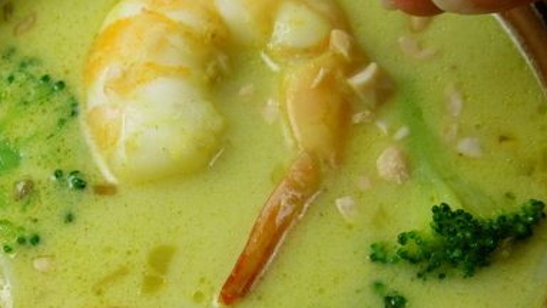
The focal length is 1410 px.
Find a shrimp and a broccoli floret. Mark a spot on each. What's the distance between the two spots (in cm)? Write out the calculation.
Shrimp: pixel (185, 72), depth ≈ 23.5 cm
Broccoli floret: pixel (460, 239), depth ≈ 22.1 cm
Gap in the image plane ≈ 5.1 cm
Depth gap = 23.5 - 22.1 = 1.4 cm
Total distance = √(gap in the image plane² + depth gap²) = √(5.1² + 1.4²) = 5.3 cm
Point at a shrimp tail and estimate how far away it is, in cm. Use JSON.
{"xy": [274, 225], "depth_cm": 22.8}
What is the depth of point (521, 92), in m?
0.243
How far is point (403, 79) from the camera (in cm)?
24.4
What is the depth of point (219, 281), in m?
0.227
